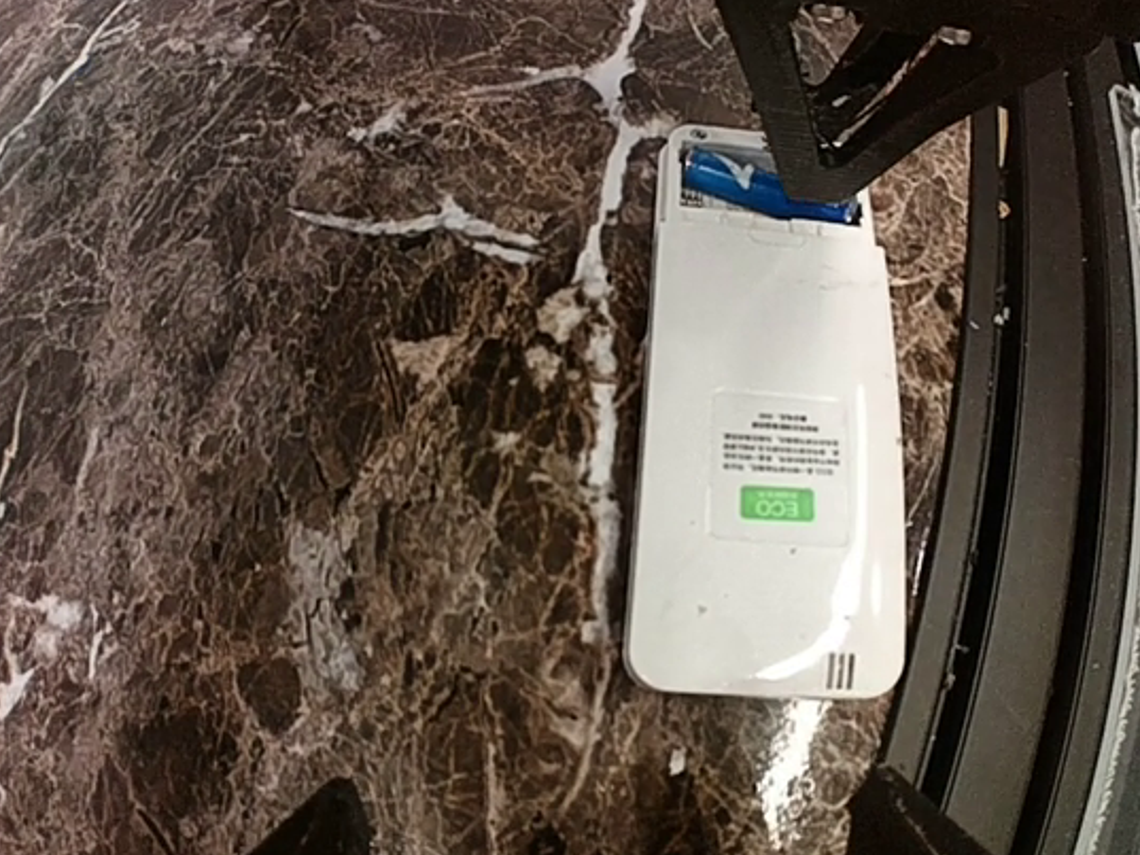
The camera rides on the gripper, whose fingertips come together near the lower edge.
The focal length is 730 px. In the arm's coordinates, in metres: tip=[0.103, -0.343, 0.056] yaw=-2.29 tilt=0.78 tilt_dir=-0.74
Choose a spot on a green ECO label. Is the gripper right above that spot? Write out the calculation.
Green ECO label: at (763, 503)
Going straight down, the gripper lands at: (607, 779)
Error right in the picture ≈ 0.030 m
Error up in the picture ≈ 0.053 m
Picture right, in the arm's axes = (cos(yaw), sin(yaw)) = (cos(-2.29), sin(-2.29)) = (-0.659, -0.752)
Picture up, in the arm's axes = (-sin(yaw), cos(yaw)) = (0.752, -0.659)
Move = error right × picture right + error up × picture up = 0.030 × (-0.659, -0.752) + 0.053 × (0.752, -0.659) = (0.020, -0.057) m
Goal = tip + move = (0.103, -0.343) + (0.020, -0.057) = (0.123, -0.400) m
Length of the move = √(0.020² + (-0.057)²) = 0.060 m
Lined up (within 0.02 m)? 0.060 ≥ 0.02, so no
